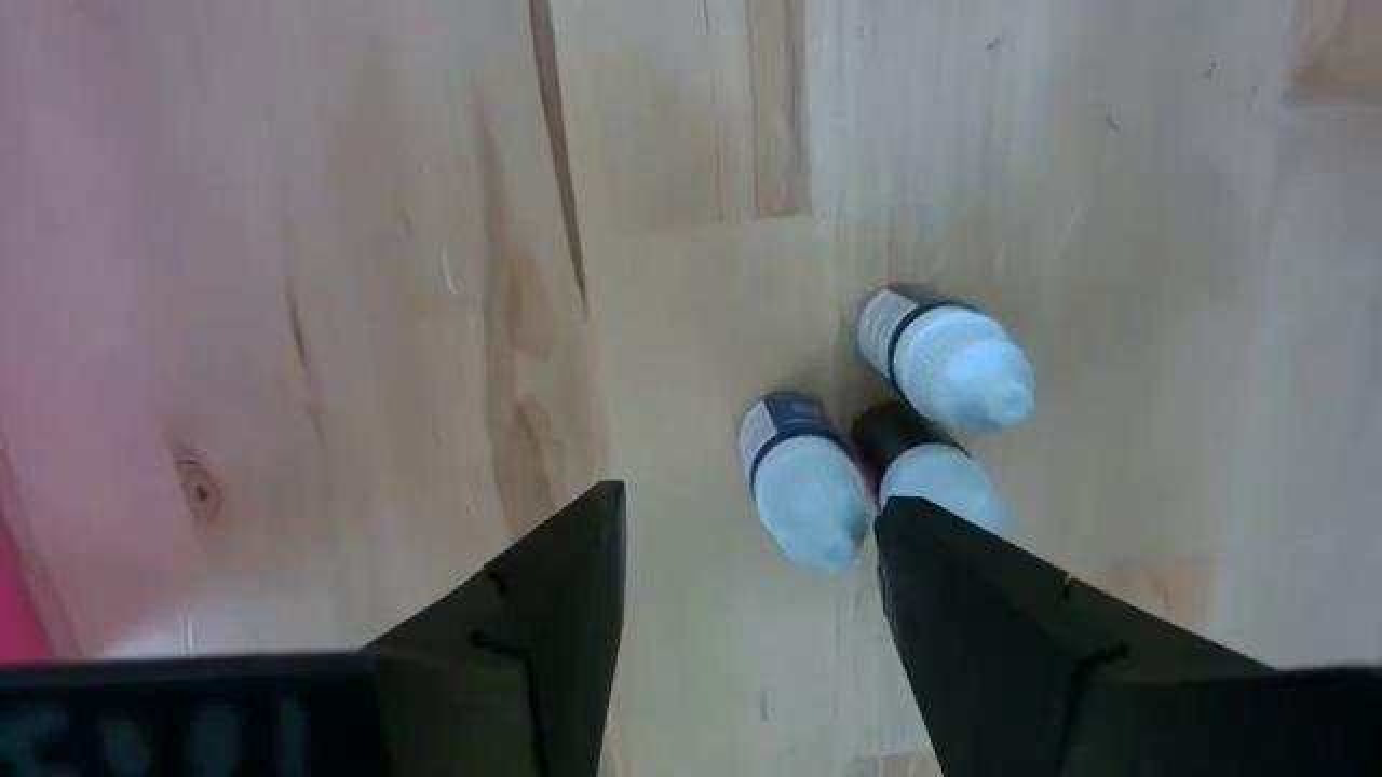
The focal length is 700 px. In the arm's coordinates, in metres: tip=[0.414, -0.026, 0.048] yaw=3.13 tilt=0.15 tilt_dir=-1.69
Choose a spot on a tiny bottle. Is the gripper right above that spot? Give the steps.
Tiny bottle: at (923, 467)
Spot straight below the gripper: (761, 517)
Offset right in the picture ≈ 0.026 m
Offset up in the picture ≈ 0.006 m
Picture right, in the arm's axes = (cos(yaw), sin(yaw)) = (cos(3.13), sin(3.13)) = (-1.000, 0.012)
Picture up, in the arm's axes = (-sin(yaw), cos(yaw)) = (-0.012, -1.000)
Move = offset right × picture right + offset up × picture up = 0.026 × (-1.000, 0.012) + 0.006 × (-0.012, -1.000) = (-0.026, -0.006) m
Goal = tip + move = (0.414, -0.026) + (-0.026, -0.006) = (0.388, -0.032) m
Length of the move = √((-0.026)² + (-0.006)²) = 0.027 m
Lined up (within 0.02 m)? 0.027 ≥ 0.02, so no
